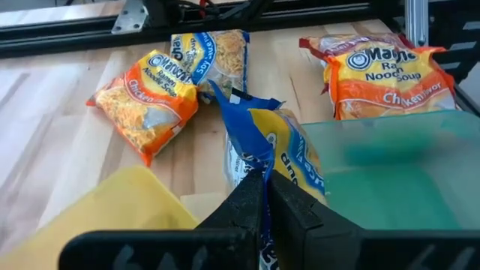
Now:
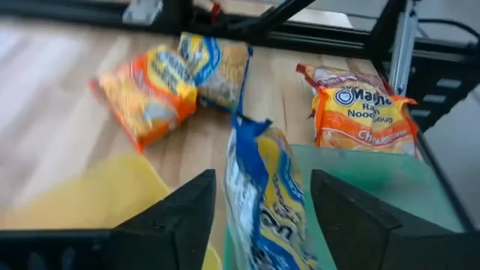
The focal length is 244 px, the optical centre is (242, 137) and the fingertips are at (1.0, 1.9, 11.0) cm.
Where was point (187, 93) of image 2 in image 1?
[186, 92]
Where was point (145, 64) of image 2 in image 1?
[138, 72]
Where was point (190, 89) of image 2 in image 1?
[188, 88]
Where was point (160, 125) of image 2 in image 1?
[163, 132]
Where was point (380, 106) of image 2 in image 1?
[403, 62]
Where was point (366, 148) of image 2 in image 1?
[396, 113]
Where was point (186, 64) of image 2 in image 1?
[181, 64]
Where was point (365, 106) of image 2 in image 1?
[385, 65]
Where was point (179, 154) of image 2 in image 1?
[190, 159]
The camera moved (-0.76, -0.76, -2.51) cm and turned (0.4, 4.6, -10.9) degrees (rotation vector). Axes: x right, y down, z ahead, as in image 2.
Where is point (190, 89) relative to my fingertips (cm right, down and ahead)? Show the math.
Same point in image 1: (188, 88)
Lens distortion: small
With the camera's turn undone = (188, 88) rotated by (-0.4, -4.6, 10.9) degrees = (178, 77)
Shift in x = 178 − 190 = -12 px
Pixels from centre = 178 − 242 = -64 px
Depth = (focal length × move right − pixels from centre × move ahead) ÷ shift = (244 × (-0.76) − (-64) × (-2.51)) ÷ (-12) = (-185.44 − 160.64) ÷ (-12) = -346.08 ÷ (-12) = 28.8 cm
Right of the camera = (x − centre x) × depth ÷ focal length = (190 − 242) × 28.8 ÷ 244 = -6.1 cm
Down from the camera = (y − centre y) × depth ÷ focal length = (89 − 137) × 28.8 ÷ 244 = -5.7 cm
Offset = (right, down, depth) − fingertips = (-6.1, -5.7, 28.8) − (1.0, 1.9, 11.0) = (-7.1, -7.6, 17.8) cm
Between the fingers? no
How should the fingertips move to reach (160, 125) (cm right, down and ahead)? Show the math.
Same point in image 1: (163, 132)
Lens distortion: small
With the camera's turn undone = (163, 132) rotated by (-0.4, -4.6, 10.9) degrees = (143, 116)
Shift in x = 143 − 160 = -17 px
Pixels from centre = 143 − 242 = -99 px
Depth = (focal length × move right − pixels from centre × move ahead) ÷ shift = (244 × (-0.76) − (-99) × (-2.51)) ÷ (-17) = (-185.44 − 248.49) ÷ (-17) = -433.93 ÷ (-17) = 25.5 cm
Right of the camera = (x − centre x) × depth ÷ focal length = (160 − 242) × 25.5 ÷ 244 = -8.6 cm
Down from the camera = (y − centre y) × depth ÷ focal length = (125 − 137) × 25.5 ÷ 244 = -1.3 cm
Offset = (right, down, depth) − fingertips = (-8.6, -1.3, 25.5) − (1.0, 1.9, 11.0) = (-9.6, -3.2, 14.5) cm
Between the fingers? no
